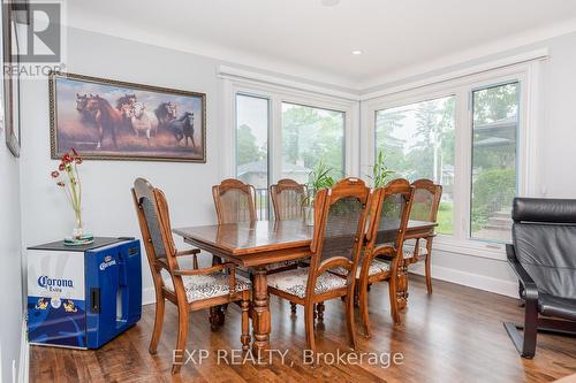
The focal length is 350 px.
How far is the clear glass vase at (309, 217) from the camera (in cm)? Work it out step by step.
Edges: (309, 206), (309, 226)
True span ≈ 17.3 cm
Apparent span = 226 − 206 = 20 px
Distance from the camera = focal length × true span ÷ apparent span = 350 × 17.3 ÷ 20 = 302.8 cm
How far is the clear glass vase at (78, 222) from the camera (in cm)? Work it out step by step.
Edges: (79, 209), (79, 239)
True span ≈ 22.3 cm
Apparent span = 239 − 209 = 30 px
Distance from the camera = focal length × true span ÷ apparent span = 350 × 22.3 ÷ 30 = 260.2 cm
